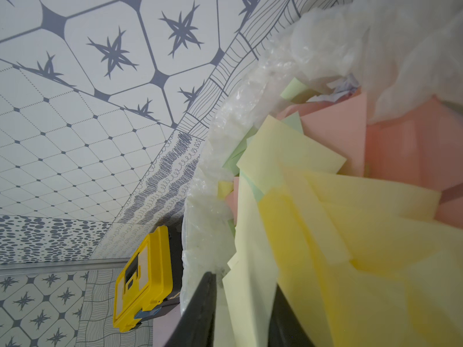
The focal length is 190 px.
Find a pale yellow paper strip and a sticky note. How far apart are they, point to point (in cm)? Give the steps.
Pale yellow paper strip: pixel (386, 197), depth: about 8.5 cm
Sticky note: pixel (334, 125), depth: about 12.5 cm
Offset in the image plane: about 3.8 cm
Depth offset = 12.5 - 8.5 = 4.0 cm
Total distance = sqrt(offset in the image plane^2 + depth offset^2) = sqrt(3.8^2 + 4.0^2) = 5.5 cm
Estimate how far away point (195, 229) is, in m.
0.186
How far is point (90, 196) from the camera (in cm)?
45.8
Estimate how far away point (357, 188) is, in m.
0.095
